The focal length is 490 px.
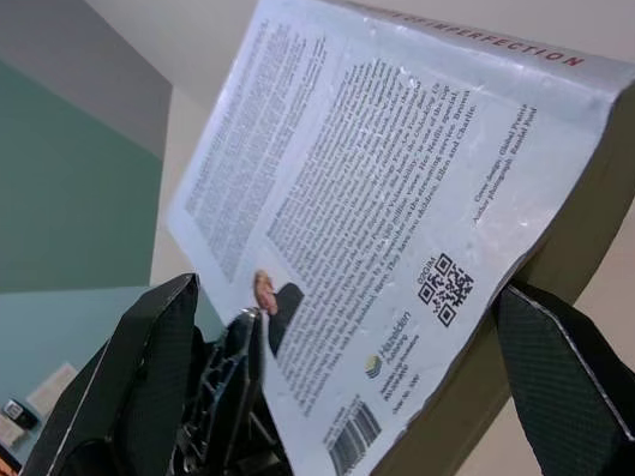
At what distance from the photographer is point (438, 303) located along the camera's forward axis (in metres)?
0.110

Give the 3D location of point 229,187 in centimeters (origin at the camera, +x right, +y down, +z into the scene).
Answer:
(-4.1, -2.3, 22.3)

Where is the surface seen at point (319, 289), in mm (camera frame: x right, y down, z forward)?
(1, 16, 152)

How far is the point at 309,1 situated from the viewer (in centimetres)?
18.9

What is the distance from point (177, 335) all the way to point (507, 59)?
0.092m

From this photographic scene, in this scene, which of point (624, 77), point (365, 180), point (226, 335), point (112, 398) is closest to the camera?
point (112, 398)

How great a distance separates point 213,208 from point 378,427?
0.147m

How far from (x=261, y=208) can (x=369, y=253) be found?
0.072m

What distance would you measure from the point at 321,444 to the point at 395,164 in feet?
0.261

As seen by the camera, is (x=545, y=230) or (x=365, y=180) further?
(x=365, y=180)

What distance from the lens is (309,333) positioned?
152mm

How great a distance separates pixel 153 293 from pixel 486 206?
7.3cm

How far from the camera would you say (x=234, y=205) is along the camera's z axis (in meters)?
0.215

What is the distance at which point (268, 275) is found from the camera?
0.594 feet

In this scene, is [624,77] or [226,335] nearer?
[624,77]

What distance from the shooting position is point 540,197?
0.321 ft

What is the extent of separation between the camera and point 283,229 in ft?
0.581

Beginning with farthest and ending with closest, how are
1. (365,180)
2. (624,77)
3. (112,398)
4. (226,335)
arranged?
(226,335) > (365,180) > (624,77) > (112,398)

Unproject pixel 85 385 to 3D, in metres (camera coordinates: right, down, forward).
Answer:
(-0.035, 0.022, 0.072)

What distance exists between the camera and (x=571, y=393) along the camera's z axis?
8.0cm

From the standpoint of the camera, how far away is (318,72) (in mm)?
173

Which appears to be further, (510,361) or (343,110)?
(343,110)

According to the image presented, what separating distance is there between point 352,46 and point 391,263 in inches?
3.03
